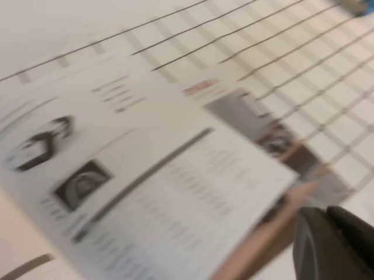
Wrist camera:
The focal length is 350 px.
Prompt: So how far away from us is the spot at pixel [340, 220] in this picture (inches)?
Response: 3.9 in

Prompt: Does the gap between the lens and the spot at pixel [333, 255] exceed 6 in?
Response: no

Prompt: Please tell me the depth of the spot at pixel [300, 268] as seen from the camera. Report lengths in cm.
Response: 10.7 cm

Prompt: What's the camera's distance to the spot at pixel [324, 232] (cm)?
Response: 9.2 cm

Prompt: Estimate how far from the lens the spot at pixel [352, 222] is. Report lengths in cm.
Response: 9.8 cm

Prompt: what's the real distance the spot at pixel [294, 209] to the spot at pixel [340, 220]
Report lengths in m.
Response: 0.249 m

